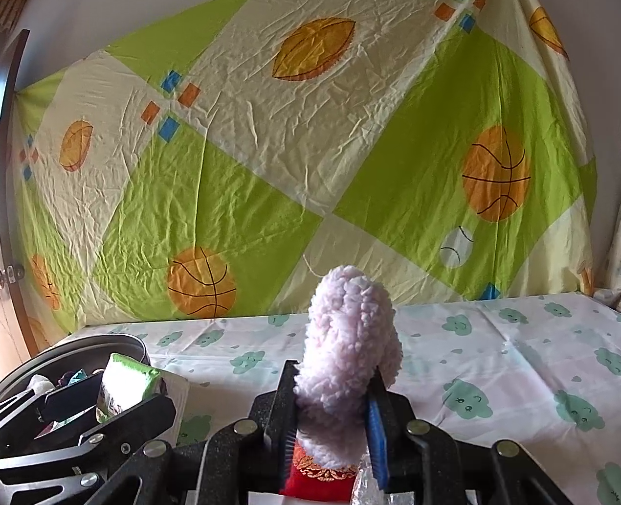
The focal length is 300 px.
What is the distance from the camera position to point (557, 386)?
0.199m

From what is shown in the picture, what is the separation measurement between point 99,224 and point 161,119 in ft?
0.858

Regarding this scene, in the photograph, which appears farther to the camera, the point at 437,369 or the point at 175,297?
the point at 175,297

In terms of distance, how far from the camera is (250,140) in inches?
18.08

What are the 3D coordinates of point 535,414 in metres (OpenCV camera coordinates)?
(0.195, 0.134, 0.177)

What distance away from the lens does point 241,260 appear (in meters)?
0.506

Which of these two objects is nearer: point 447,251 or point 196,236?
point 447,251

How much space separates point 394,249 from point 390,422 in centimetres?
43.0

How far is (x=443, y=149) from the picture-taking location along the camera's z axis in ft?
1.415

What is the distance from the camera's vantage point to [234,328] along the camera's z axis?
50.8cm

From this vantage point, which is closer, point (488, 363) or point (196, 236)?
point (488, 363)

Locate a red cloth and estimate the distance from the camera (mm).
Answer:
(320,481), 150 mm

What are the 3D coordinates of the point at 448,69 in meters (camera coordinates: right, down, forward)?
(0.216, -0.311, 0.390)

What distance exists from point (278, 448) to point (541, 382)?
0.953 feet

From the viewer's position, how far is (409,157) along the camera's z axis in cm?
44.0

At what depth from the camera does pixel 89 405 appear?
135mm

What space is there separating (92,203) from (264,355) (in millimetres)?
509

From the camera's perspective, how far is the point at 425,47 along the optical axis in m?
0.389
